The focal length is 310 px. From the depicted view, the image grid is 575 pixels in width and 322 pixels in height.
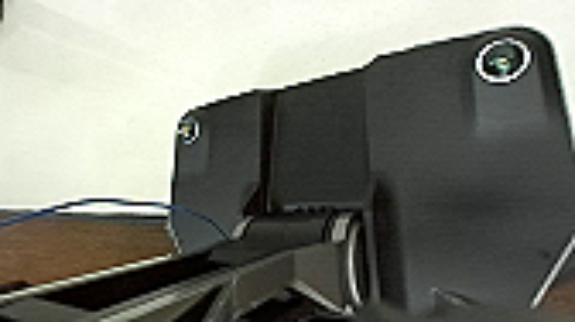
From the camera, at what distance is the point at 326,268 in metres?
0.328

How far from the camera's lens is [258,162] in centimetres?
54.3

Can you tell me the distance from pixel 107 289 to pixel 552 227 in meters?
0.442

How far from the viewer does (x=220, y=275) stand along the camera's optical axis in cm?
22.1

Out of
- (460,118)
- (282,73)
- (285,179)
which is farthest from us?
(282,73)

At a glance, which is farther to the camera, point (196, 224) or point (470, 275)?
point (196, 224)

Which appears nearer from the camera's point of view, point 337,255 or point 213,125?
point 337,255

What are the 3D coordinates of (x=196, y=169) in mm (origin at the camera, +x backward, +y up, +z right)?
(-620, -18, -180)

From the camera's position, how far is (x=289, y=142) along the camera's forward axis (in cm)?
56.1

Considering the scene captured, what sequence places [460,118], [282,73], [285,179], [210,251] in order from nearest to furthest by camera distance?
[210,251] → [460,118] → [285,179] → [282,73]

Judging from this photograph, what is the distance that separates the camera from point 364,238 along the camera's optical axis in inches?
14.95

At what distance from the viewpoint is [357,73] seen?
52.5 centimetres

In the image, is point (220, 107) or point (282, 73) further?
point (282, 73)

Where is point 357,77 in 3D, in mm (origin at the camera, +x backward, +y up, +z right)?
(-525, 142, 120)

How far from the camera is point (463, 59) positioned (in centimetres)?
40.7

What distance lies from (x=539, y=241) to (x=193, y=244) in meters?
0.524

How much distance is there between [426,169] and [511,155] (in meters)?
0.095

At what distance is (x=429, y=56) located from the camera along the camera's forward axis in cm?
42.9

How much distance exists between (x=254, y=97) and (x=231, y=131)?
3.14 inches

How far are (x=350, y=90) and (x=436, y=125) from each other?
162 mm

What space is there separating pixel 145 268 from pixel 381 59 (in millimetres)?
405

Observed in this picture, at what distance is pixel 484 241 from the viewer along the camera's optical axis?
368 millimetres

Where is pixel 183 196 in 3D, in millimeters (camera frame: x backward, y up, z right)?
(-629, -74, -211)
